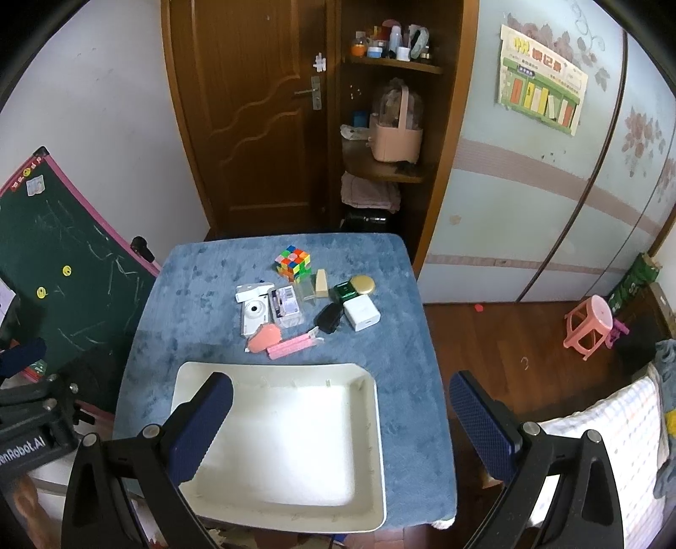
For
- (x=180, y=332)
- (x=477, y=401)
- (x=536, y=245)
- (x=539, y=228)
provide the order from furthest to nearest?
(x=536, y=245), (x=539, y=228), (x=180, y=332), (x=477, y=401)

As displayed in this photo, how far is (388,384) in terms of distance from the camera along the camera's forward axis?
0.431m

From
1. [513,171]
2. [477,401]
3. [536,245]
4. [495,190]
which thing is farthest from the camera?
[536,245]

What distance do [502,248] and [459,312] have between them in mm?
440

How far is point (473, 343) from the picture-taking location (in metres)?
1.202

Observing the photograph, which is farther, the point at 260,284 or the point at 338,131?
the point at 338,131

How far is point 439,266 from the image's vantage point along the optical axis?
1.107 m

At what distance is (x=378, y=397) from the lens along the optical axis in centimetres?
41.6

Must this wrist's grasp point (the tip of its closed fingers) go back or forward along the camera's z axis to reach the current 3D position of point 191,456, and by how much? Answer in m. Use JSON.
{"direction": "back", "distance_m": 0.062}

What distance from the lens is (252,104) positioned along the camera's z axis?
3.266 feet

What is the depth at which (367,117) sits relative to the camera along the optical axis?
1031 millimetres

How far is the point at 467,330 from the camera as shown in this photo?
124.7 cm

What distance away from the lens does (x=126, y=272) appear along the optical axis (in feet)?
1.912

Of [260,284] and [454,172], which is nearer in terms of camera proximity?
[260,284]

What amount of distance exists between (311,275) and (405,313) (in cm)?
22.1

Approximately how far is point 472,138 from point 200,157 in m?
1.396

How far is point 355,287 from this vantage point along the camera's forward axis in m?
0.535

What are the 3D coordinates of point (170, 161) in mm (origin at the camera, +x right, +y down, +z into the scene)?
(-905, -725, 1014)

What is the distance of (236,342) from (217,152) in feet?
4.159

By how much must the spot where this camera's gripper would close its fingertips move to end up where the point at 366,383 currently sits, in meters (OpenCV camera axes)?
(0.036, 0.095, 0.261)

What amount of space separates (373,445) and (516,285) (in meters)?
1.321

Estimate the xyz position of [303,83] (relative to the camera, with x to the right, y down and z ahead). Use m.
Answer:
(-0.188, -1.032, 0.929)

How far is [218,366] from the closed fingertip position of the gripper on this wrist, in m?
0.309

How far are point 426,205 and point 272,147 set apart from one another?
0.911 m

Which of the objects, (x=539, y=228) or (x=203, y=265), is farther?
(x=539, y=228)

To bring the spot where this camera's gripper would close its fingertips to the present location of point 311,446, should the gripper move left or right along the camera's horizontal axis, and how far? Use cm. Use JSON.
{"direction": "left", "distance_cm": 5.0}

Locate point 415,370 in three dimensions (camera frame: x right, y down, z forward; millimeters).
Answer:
(130, 130, 444)
